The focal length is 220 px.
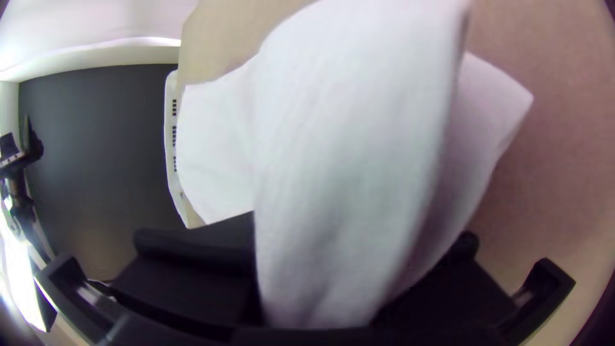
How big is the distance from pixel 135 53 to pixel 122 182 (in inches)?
35.82

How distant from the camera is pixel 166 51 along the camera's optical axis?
898mm

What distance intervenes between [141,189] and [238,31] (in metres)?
1.589

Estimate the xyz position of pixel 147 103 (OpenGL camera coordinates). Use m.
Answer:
(-1.103, 0.297, -1.193)

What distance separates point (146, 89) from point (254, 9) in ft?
4.773

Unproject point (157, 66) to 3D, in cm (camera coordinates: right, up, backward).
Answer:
(-103.7, 55.2, -118.8)

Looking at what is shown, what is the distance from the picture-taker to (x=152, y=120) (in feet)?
4.088

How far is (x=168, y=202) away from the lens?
1408 mm

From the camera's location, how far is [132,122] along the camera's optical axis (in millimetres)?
1137

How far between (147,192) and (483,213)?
1.773 meters

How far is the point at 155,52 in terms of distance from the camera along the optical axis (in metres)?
0.889

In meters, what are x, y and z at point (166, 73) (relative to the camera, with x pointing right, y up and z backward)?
(-0.992, 0.514, -1.245)

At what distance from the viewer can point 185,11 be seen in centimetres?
49.9

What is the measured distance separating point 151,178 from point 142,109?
0.496 m

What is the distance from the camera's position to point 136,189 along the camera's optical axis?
1.216 m

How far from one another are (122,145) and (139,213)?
532mm

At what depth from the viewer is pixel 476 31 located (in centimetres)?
6.4

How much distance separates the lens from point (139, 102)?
3.770ft
